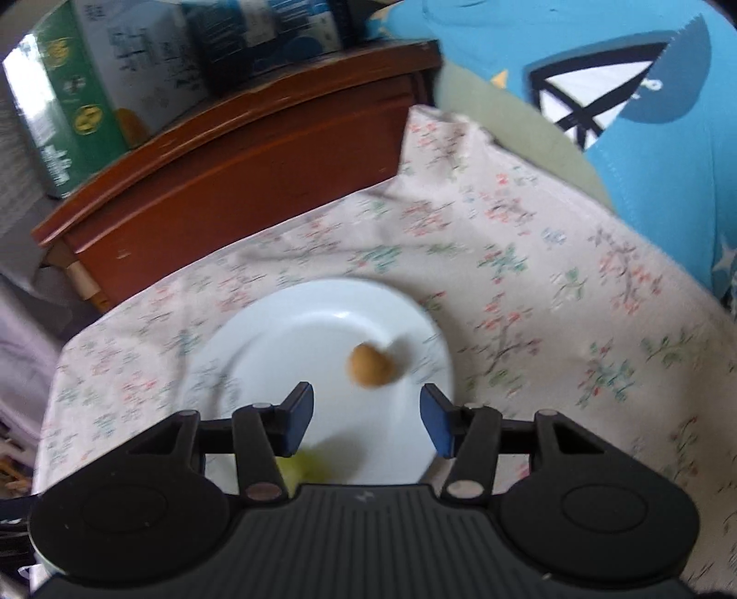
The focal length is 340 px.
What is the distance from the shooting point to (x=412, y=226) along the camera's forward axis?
329 millimetres

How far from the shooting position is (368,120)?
314mm

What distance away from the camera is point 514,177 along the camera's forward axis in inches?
8.59

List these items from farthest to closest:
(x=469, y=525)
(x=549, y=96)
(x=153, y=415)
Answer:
(x=153, y=415) > (x=549, y=96) > (x=469, y=525)

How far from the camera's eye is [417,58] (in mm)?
264

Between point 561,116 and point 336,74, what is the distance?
0.202m

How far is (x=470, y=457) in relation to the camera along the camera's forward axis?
0.225 ft

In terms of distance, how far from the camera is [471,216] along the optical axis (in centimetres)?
30.5

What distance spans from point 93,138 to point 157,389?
0.253m

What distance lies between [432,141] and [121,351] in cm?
40.1

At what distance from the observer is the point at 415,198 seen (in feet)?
1.159

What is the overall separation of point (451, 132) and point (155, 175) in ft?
0.955

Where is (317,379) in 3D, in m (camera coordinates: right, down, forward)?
(-0.033, 0.048, 0.236)

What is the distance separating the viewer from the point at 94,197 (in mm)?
258

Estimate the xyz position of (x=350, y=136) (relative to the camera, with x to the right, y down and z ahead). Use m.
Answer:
(-0.014, -0.179, 0.321)

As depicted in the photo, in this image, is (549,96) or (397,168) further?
(397,168)

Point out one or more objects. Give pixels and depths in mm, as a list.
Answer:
- brown fruit (371, 365): 210 mm
- plate (286, 332): 272 mm

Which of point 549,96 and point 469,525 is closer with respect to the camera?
point 469,525
